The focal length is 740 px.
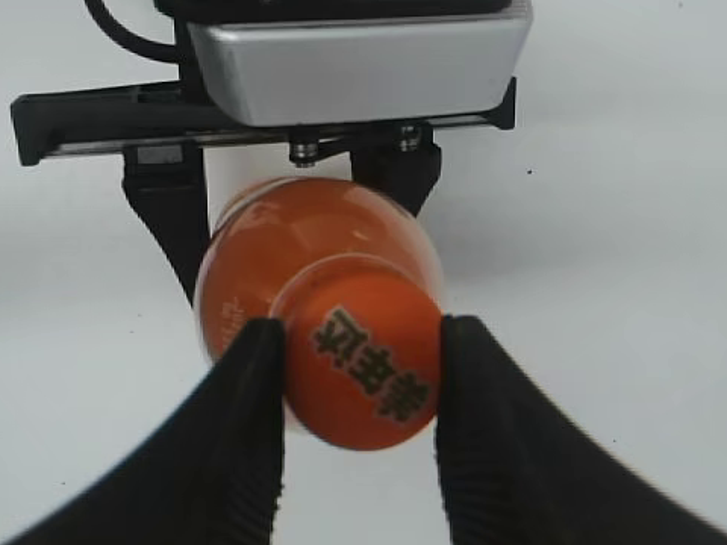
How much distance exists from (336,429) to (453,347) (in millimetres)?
24

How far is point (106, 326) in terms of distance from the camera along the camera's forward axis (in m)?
0.342

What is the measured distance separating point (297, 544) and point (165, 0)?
288 mm

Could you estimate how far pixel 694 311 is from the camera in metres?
0.391

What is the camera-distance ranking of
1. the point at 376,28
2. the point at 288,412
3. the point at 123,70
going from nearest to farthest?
the point at 288,412
the point at 376,28
the point at 123,70

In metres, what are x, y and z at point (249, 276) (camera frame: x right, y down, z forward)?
(-0.024, 0.001, 0.156)

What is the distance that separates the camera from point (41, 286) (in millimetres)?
334

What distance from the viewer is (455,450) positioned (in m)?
0.104

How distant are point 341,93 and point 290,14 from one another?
2.1cm

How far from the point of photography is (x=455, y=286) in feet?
1.209

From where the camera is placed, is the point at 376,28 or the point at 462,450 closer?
the point at 462,450

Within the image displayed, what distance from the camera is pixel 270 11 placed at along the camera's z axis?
15.4 cm

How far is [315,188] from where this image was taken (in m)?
0.176

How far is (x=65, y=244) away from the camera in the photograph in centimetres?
33.3

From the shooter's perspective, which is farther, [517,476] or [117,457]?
[117,457]

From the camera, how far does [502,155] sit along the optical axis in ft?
1.188

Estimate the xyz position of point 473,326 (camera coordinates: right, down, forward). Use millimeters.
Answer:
(17, 8, 114)

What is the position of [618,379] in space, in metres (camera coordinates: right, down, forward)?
(0.132, 0.055, 0.390)

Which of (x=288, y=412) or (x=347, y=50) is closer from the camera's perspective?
(x=288, y=412)

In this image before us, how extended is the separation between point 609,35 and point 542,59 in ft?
0.119

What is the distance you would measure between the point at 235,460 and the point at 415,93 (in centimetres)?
10.8

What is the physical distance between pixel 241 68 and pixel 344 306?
69 millimetres

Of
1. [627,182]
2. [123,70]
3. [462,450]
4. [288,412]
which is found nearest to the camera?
[462,450]
